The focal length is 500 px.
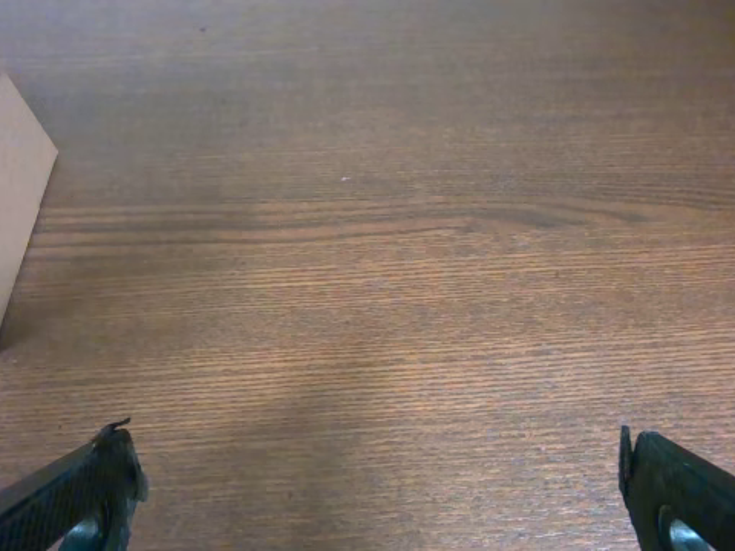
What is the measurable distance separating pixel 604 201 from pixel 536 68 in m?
0.132

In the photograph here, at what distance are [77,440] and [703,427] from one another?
0.256m

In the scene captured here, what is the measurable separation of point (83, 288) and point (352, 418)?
0.146 metres

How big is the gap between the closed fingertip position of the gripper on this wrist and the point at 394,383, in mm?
120

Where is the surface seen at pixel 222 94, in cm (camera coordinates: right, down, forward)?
(-9.6, -12.1, 33.3)

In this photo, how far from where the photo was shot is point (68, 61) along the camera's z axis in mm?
356

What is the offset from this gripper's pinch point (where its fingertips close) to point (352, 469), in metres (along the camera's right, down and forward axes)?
(-0.009, 0.041, 0.098)

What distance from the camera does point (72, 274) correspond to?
0.248 meters

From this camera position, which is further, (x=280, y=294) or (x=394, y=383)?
(x=280, y=294)

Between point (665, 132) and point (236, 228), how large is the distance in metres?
0.273

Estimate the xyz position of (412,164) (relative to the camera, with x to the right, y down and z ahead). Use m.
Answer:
(0.027, -0.065, 0.292)

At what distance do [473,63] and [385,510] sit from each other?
0.302 metres

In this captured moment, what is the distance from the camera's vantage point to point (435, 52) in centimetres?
36.2

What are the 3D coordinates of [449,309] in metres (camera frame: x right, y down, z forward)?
(0.039, 0.016, 0.234)

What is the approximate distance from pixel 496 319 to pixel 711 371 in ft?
0.317

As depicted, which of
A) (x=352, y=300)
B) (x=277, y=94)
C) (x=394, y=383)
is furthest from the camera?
(x=277, y=94)

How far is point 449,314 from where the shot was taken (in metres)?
0.233

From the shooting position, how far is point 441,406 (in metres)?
0.207

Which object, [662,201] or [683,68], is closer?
[662,201]

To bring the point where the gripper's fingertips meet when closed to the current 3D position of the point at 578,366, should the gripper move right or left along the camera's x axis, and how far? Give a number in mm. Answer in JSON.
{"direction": "right", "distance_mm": 90}

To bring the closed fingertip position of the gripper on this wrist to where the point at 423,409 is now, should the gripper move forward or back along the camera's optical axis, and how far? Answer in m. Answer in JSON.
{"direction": "forward", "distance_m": 0.112}

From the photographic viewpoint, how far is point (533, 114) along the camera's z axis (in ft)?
1.052

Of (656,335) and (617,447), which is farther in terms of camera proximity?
(656,335)

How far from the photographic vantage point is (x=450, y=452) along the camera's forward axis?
197 mm

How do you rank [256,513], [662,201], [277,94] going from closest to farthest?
[256,513], [662,201], [277,94]

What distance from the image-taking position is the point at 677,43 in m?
0.371

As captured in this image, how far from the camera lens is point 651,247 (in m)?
0.255
